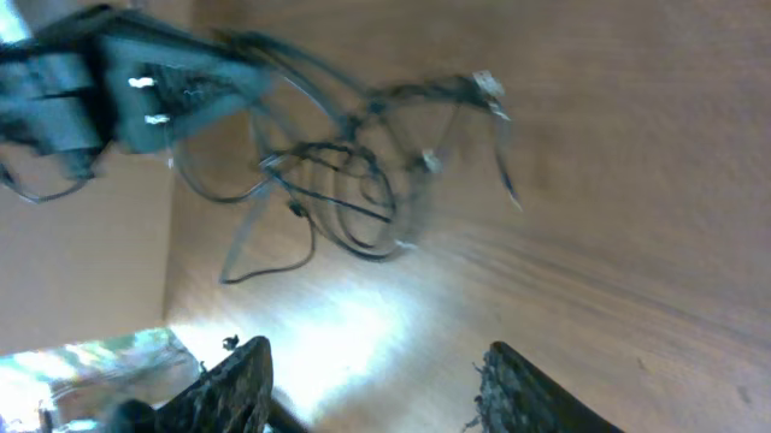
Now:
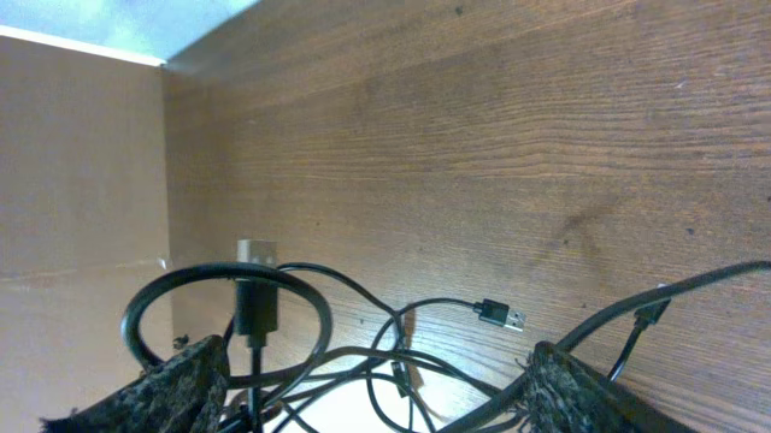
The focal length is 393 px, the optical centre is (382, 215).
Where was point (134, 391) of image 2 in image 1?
on the gripper
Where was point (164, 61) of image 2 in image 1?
out of view
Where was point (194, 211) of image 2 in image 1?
hidden
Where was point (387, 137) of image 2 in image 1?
[411, 50]
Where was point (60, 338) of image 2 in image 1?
[67, 212]
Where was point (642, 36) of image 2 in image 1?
out of view
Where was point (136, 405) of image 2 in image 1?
on the gripper
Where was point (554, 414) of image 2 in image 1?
on the gripper
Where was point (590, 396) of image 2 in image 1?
on the gripper
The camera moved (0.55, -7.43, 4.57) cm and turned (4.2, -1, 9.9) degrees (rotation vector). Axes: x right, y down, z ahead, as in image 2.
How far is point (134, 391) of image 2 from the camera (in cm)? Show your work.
Match in image 1: it moves with the camera, so can't triangulate
Estimated depth: about 6.4 cm
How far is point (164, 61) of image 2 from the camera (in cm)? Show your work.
Match in image 1: out of view, so can't triangulate
Estimated depth: about 81.7 cm
